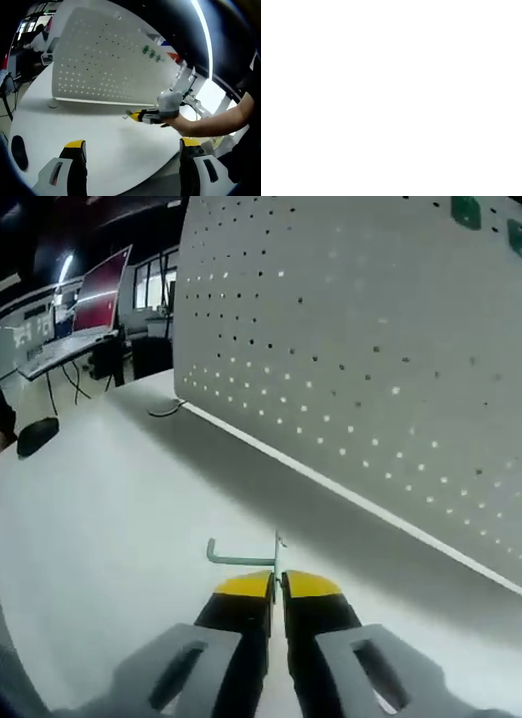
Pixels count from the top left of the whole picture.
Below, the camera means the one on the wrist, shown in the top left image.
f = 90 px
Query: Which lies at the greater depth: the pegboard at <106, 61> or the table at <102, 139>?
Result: The pegboard
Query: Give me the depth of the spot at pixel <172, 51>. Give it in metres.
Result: Around 3.620 metres
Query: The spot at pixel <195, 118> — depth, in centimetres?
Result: Around 105.3 centimetres
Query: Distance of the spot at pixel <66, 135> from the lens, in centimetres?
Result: Around 19.3 centimetres
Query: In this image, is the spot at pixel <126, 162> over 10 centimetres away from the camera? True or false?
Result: True
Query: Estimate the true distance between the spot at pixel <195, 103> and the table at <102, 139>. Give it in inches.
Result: Around 147.5 inches
